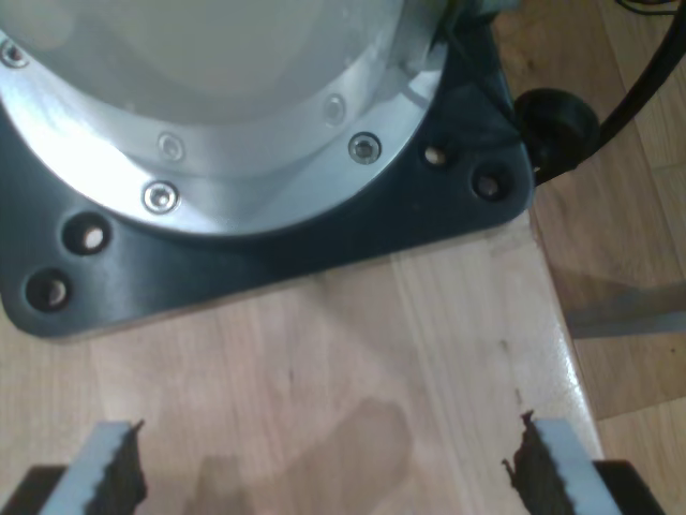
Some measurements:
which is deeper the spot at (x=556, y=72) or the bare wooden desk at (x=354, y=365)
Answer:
spot at (x=556, y=72)
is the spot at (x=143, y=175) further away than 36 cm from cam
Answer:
No.
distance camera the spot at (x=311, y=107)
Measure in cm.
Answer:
10.8
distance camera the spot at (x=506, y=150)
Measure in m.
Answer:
0.186
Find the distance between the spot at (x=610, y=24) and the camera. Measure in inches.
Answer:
40.7
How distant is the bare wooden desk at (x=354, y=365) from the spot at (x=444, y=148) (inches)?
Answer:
2.5
